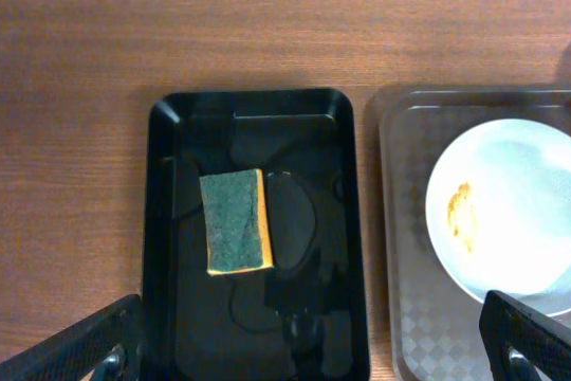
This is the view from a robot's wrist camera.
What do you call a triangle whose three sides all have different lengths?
A scalene triangle
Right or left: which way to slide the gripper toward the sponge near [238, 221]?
left
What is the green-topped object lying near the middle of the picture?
Sponge
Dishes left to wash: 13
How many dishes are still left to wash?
13 dishes
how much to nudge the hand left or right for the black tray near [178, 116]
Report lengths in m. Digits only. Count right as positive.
-0.139
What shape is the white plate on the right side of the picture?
Round
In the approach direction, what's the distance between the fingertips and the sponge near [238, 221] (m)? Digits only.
0.192
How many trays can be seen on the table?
There are two trays.
